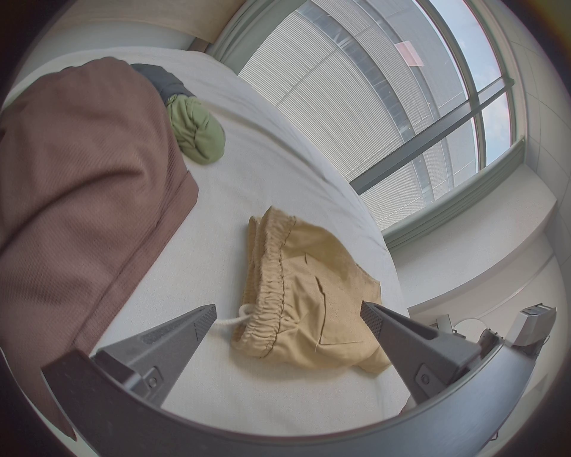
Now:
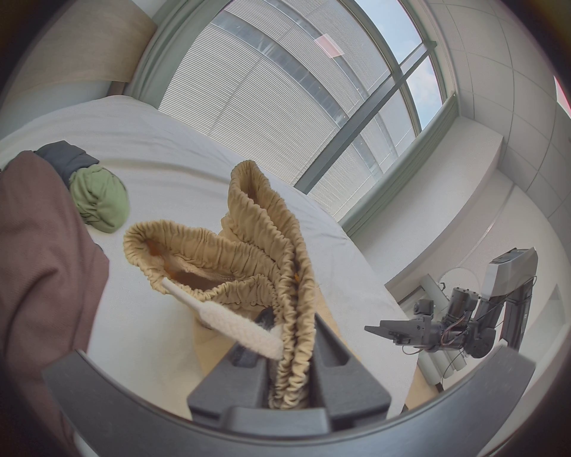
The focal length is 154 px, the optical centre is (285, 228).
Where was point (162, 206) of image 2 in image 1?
[250, 158]
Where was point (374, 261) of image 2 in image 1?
[400, 283]
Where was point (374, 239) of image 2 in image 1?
[407, 262]
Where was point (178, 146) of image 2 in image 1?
[259, 114]
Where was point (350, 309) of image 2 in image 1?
hidden
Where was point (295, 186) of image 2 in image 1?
[349, 184]
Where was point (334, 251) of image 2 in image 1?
[375, 257]
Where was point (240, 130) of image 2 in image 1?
[310, 117]
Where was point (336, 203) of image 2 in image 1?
[382, 213]
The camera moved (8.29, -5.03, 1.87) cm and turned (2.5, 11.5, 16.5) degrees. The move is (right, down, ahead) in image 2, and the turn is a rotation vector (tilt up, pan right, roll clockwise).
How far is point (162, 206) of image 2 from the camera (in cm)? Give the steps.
Match in image 1: (250, 158)
Lens distortion: too large to triangulate
Depth by eye ≈ 25.5 cm
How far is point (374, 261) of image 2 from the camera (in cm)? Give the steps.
Match in image 1: (400, 283)
Lens distortion: too large to triangulate
Depth by eye ≈ 176.2 cm
